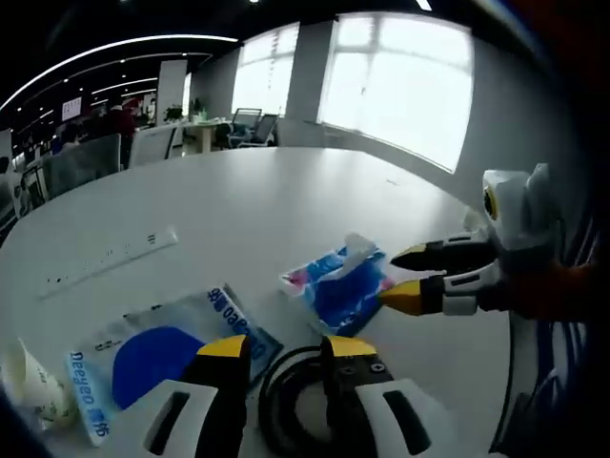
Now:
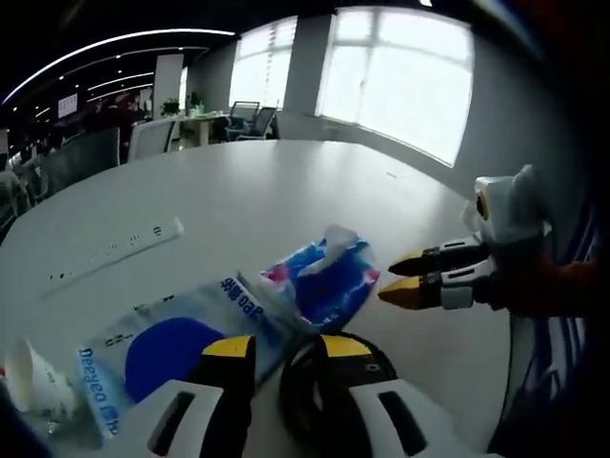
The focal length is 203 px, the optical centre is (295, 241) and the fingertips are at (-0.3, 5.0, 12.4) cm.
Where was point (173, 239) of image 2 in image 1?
[167, 248]
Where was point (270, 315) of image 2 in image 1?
[254, 327]
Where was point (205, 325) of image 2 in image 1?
[190, 335]
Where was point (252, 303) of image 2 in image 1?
[236, 315]
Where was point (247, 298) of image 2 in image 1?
[232, 309]
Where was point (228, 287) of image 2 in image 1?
[214, 298]
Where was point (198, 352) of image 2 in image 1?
[185, 359]
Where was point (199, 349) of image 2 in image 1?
[187, 356]
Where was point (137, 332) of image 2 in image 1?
[126, 339]
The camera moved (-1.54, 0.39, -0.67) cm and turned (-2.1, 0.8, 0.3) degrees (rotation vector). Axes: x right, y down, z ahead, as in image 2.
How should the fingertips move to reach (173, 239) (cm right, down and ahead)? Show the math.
Match in image 1: (167, 248)
Lens distortion: too large to triangulate
Estimated depth ≈ 27.4 cm
Right of the camera ≈ -18.8 cm
Down from the camera ≈ -0.3 cm
From the fingertips = (right, down, depth) - fingertips = (-18.8, -0.3, 27.4) - (-0.3, 5.0, 12.4) = (-18.5, -5.3, 15.0) cm
Is that point where the fingertips would close? no
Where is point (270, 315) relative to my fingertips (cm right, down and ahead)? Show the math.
Match in image 1: (254, 327)
Lens distortion: too large to triangulate
Estimated depth ≈ 18.4 cm
Right of the camera ≈ -2.4 cm
Down from the camera ≈ 7.0 cm
From the fingertips = (right, down, depth) - fingertips = (-2.4, 7.0, 18.4) - (-0.3, 5.0, 12.4) = (-2.1, 2.0, 6.0) cm
Is that point where the fingertips would close? no
